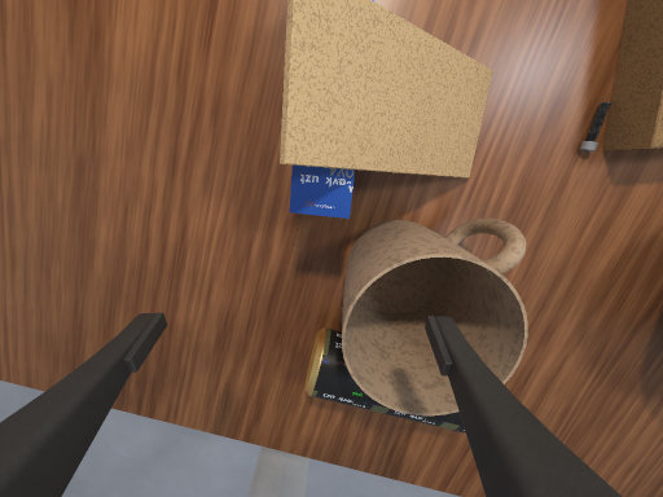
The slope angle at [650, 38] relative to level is 90°.
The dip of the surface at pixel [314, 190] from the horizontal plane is 0°.
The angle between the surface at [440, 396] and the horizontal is 89°.
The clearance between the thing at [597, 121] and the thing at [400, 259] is 9.3 centimeters.
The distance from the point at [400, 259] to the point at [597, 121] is 19.1 centimeters.
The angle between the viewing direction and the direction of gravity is 16°.
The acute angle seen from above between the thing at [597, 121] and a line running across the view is 80°.
